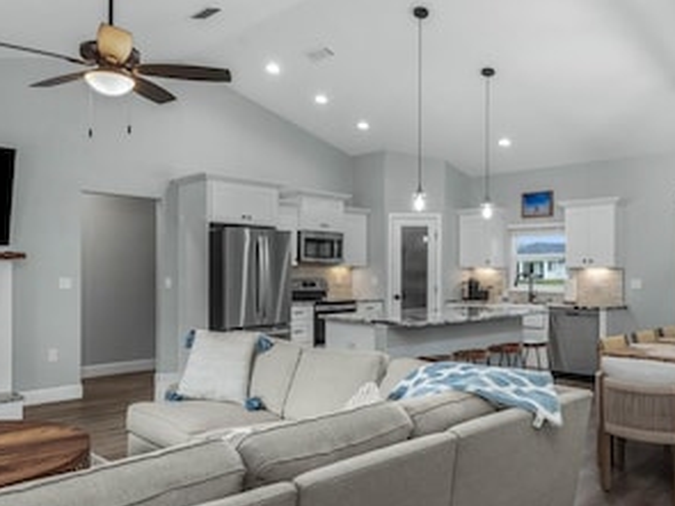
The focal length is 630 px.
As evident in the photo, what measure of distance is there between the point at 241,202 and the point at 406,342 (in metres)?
2.83

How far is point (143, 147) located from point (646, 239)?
583cm

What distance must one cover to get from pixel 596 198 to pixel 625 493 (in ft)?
15.8

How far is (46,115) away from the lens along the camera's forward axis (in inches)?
242

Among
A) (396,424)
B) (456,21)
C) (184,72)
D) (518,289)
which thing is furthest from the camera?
(518,289)

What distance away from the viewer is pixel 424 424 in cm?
212

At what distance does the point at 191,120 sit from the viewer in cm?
727

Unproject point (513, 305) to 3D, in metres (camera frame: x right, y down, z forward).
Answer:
(2.38, 0.71, 8.45)

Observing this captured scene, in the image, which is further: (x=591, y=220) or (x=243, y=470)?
(x=591, y=220)

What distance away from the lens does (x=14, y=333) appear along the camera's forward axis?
5.96 m

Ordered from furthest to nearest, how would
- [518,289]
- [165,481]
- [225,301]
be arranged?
[518,289], [225,301], [165,481]

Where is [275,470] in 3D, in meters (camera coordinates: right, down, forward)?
(-0.16, 0.57, 1.66)

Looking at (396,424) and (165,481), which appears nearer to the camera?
(165,481)

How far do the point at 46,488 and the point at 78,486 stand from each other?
0.21 feet

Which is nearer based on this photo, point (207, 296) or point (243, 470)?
point (243, 470)

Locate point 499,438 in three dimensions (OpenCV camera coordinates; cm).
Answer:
(58, 66, 222)

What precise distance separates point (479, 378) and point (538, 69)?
441 centimetres

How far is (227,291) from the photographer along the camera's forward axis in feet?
22.4

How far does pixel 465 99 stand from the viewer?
702cm

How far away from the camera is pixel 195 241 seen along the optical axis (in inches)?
275

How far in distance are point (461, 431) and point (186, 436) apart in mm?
1677

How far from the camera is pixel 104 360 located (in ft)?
26.4

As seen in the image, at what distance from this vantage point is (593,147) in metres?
7.54
